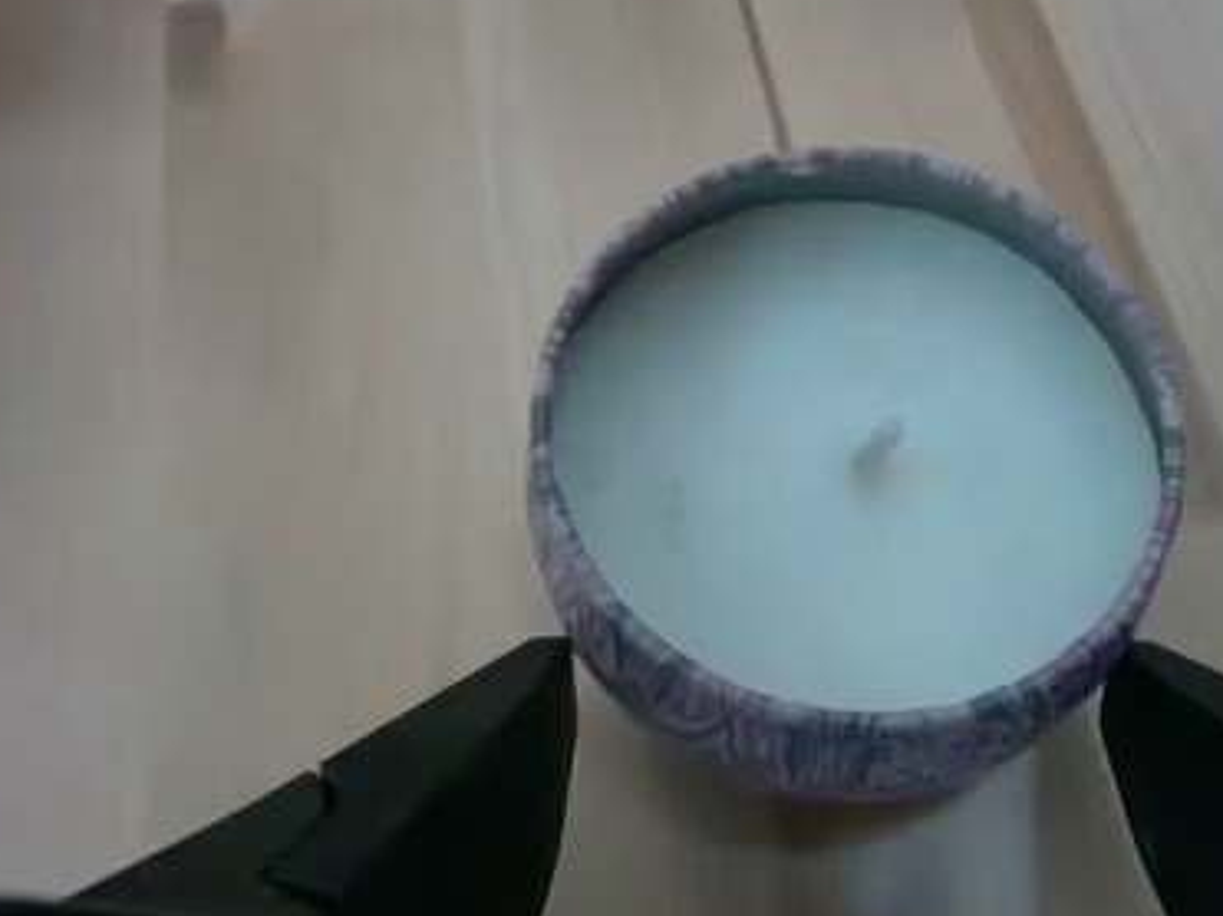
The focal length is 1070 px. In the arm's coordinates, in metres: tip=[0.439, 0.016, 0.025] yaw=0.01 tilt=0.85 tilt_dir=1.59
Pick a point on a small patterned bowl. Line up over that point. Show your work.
Small patterned bowl: pixel (822, 752)
Going straight down, the gripper lands at: (846, 683)
Offset right in the image ≈ -0.003 m
Offset up in the image ≈ -0.012 m
Image right, in the arm's axes = (cos(yaw), sin(yaw)) = (cos(0.01), sin(0.01)) = (1.000, 0.010)
Image up, in the arm's axes = (-sin(yaw), cos(yaw)) = (-0.010, 1.000)
Move = offset right * image right + offset up * image up = -0.003 * (1.000, 0.010) + (-0.012) * (-0.010, 1.000) = (-0.003, -0.012) m
New position = tip + move = (0.439, 0.016) + (-0.003, -0.012) = (0.436, 0.004) m
Distance to move = sqrt((-0.003)^2 + (-0.012)^2) = 0.012 m
Already lined up (within 0.02 m)? 0.012 < 0.02, so yes
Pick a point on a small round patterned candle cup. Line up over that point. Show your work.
Small round patterned candle cup: pixel (858, 466)
Going straight down, the gripper lands at: (846, 683)
Offset right in the image ≈ 0.001 m
Offset up in the image ≈ 0.014 m
Image right, in the arm's axes = (cos(yaw), sin(yaw)) = (cos(0.01), sin(0.01)) = (1.000, 0.010)
Image up, in the arm's axes = (-sin(yaw), cos(yaw)) = (-0.010, 1.000)
Move = offset right * image right + offset up * image up = 0.001 * (1.000, 0.010) + 0.014 * (-0.010, 1.000) = (0.001, 0.014) m
New position = tip + move = (0.439, 0.016) + (0.001, 0.014) = (0.440, 0.030) m
Distance to move = sqrt(0.001^2 + 0.014^2) = 0.014 m
Already lined up (within 0.02 m)? 0.014 < 0.02, so yes
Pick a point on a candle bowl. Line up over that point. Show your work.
Candle bowl: pixel (888, 749)
Going straight down, the gripper lands at: (846, 683)
Offset right in the image ≈ 0.002 m
Offset up in the image ≈ -0.012 m
Image right, in the arm's axes = (cos(yaw), sin(yaw)) = (cos(0.01), sin(0.01)) = (1.000, 0.010)
Image up, in the arm's axes = (-sin(yaw), cos(yaw)) = (-0.010, 1.000)
Move = offset right * image right + offset up * image up = 0.002 * (1.000, 0.010) + (-0.012) * (-0.010, 1.000) = (0.002, -0.012) m
New position = tip + move = (0.439, 0.016) + (0.002, -0.012) = (0.441, 0.004) m
Distance to move = sqrt(0.002^2 + (-0.012)^2) = 0.012 m
Already lined up (within 0.02 m)? 0.012 < 0.02, so yes
